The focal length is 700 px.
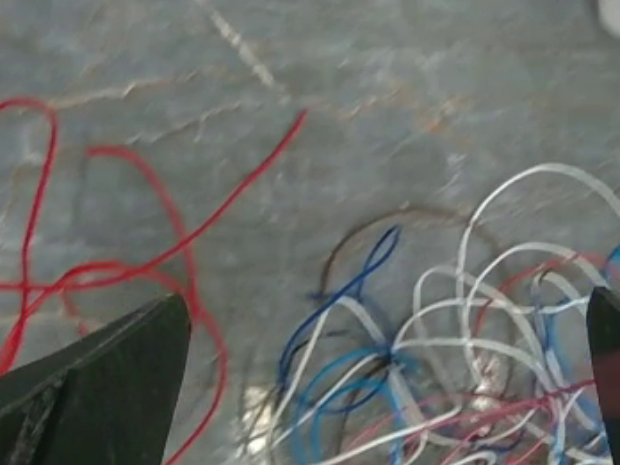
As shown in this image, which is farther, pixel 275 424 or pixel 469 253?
pixel 469 253

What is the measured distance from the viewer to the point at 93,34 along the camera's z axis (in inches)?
11.84

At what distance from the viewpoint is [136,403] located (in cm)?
12.4

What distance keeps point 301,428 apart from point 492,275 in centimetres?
12.3

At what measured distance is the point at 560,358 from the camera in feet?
1.174

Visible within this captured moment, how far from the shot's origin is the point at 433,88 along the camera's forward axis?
354mm

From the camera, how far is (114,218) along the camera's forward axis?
0.965 feet

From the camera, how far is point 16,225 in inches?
11.10

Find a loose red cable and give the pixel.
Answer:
(25, 284)

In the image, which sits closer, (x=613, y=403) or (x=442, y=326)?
(x=613, y=403)

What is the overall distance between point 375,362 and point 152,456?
0.654ft

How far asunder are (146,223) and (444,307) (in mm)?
144

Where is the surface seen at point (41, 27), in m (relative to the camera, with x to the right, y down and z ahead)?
(-0.107, -0.083, 0.294)

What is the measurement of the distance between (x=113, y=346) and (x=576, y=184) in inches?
12.65

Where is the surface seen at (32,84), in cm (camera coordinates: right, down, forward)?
(-10.9, -5.9, 29.1)

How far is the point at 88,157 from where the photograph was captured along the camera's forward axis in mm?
294

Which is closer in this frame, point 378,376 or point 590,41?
point 378,376

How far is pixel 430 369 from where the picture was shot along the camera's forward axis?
1.083ft
